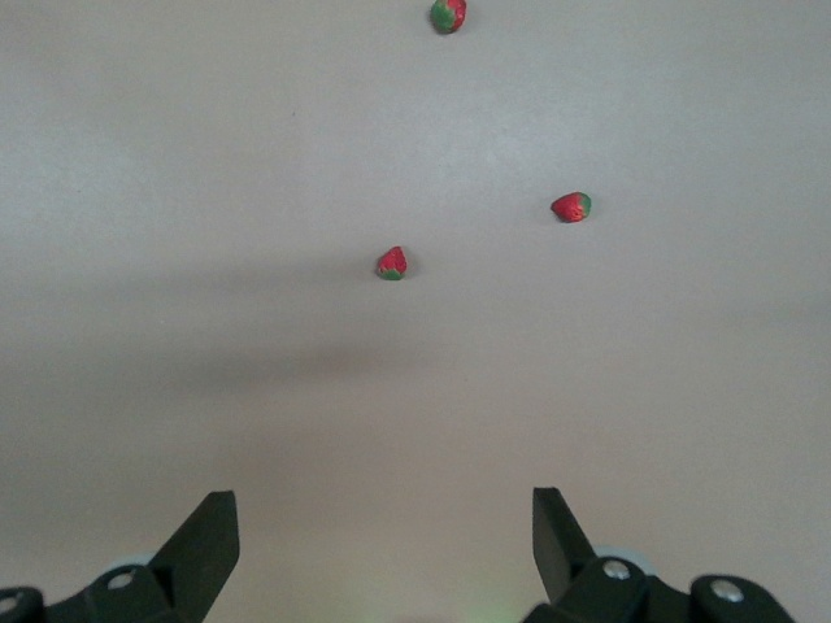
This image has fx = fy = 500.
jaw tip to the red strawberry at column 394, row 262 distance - 390 mm
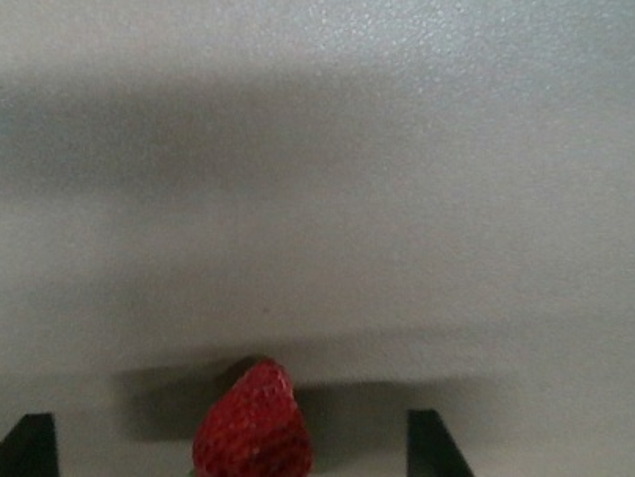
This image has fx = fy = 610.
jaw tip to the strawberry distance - 21 mm
